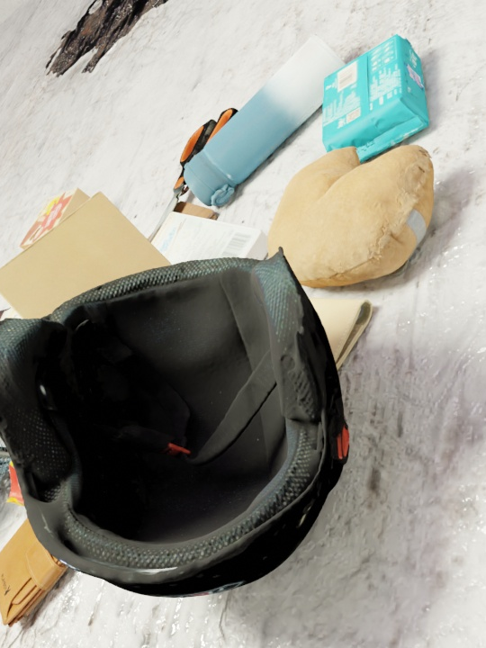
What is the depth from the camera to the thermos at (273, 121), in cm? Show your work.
Edge pixels: (334, 52), (194, 196)
True size across the line of sight ~ 23.1 cm
Apparent size = sqrt((334 - 194)**2 + (196 - 52)**2) = 201 px
Focal length ~ 830 px
Depth = focal length * true size / apparent size = 830 * 23.1 / 201 = 95.4 cm
